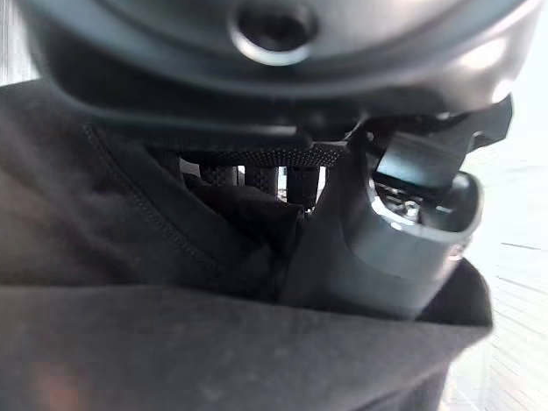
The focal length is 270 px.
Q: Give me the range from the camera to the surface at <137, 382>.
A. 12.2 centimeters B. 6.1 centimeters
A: B
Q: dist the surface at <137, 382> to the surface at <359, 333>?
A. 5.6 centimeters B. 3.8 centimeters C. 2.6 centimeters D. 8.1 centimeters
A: A
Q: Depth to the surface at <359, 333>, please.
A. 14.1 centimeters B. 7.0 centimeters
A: B
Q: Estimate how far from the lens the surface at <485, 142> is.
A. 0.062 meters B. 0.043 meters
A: A
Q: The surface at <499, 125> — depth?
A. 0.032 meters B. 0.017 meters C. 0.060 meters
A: C
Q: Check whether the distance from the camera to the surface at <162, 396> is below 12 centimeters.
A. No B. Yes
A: B
